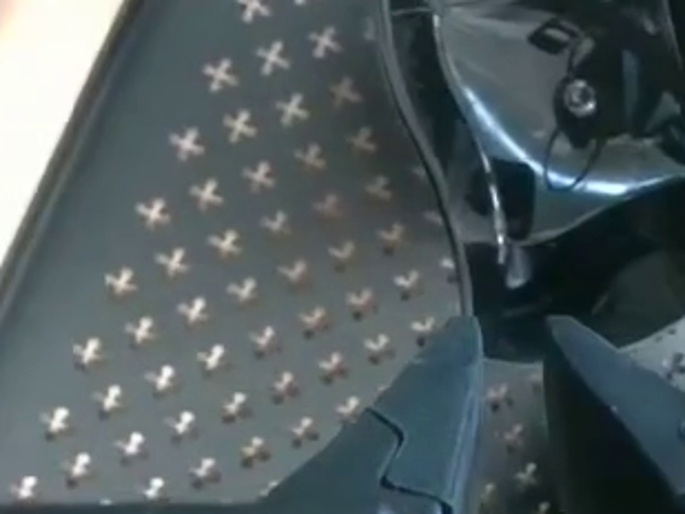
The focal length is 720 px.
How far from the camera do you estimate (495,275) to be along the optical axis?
0.146 meters

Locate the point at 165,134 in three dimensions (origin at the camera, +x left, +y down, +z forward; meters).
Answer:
(0.036, -0.025, 0.155)

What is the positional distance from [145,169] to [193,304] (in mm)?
30

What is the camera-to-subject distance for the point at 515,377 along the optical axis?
0.561ft

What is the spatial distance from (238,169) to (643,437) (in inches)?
4.32

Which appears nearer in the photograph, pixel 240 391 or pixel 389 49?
pixel 389 49

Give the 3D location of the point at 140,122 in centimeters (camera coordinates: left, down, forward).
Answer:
(4.0, -2.7, 15.4)

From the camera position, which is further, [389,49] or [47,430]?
[47,430]

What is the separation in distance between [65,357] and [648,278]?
0.404ft

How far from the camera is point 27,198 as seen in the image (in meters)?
0.154

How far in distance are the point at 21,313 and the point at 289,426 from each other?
2.36 inches

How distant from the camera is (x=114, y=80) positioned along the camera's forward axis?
0.152 metres

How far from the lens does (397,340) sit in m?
0.167

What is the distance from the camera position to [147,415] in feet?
0.540

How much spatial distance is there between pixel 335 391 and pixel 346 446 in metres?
0.100

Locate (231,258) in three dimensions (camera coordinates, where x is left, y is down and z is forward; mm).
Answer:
(23, 0, 160)

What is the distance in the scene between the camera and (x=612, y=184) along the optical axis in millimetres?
152

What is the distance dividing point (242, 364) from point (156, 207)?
0.039m

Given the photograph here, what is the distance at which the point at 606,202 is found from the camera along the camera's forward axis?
0.499 ft

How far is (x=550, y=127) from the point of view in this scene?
0.150 m
